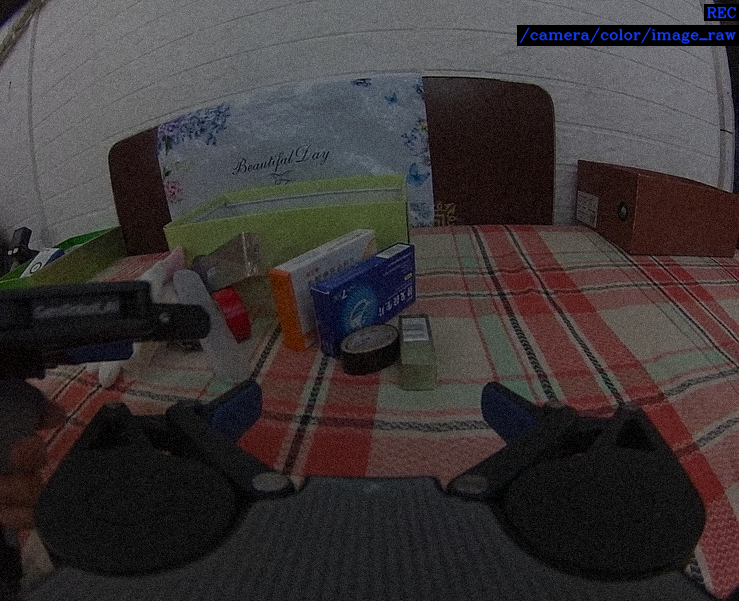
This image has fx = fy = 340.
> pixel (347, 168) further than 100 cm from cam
nope
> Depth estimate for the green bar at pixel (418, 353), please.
21.6 cm
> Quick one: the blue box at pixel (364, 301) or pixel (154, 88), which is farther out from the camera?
pixel (154, 88)
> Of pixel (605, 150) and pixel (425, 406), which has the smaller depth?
pixel (425, 406)
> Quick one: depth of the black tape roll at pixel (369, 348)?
23.2 cm
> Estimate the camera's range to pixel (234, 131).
49.4 cm
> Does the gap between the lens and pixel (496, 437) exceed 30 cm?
nope
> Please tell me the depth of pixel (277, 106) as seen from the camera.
47.4 cm
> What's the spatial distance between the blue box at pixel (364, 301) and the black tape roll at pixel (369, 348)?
4.6 cm
